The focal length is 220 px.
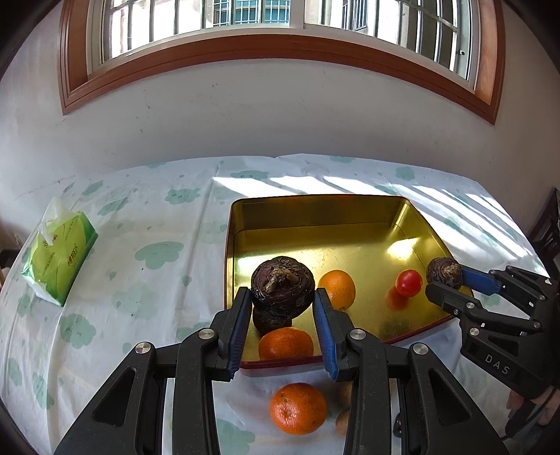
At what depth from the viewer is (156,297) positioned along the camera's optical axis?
0.196 m

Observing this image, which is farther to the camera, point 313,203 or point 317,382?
point 313,203

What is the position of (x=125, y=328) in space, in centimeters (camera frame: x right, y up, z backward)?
(-16.1, -9.5, -16.4)

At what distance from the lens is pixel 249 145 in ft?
1.767

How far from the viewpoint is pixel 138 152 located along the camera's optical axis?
50.8cm

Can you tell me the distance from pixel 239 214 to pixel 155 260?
0.390 feet

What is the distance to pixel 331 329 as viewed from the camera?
8.1cm

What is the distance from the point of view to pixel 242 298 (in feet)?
0.346

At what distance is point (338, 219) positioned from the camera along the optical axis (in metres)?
0.279

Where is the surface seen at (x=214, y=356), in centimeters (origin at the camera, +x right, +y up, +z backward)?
(-2.5, -4.5, -6.8)

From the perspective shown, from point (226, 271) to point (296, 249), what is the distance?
10.7cm

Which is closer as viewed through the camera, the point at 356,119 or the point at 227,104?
the point at 227,104

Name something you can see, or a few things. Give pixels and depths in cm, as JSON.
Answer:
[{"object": "small red fruit", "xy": [408, 282], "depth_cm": 19.3}, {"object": "gold tin", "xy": [315, 210], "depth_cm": 26.4}]

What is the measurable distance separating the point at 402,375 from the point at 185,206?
12.96 inches

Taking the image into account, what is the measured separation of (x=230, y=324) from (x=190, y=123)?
1.845 ft

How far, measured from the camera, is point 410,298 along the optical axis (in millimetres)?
205

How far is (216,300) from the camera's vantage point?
201mm

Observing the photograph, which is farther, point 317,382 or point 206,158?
point 206,158
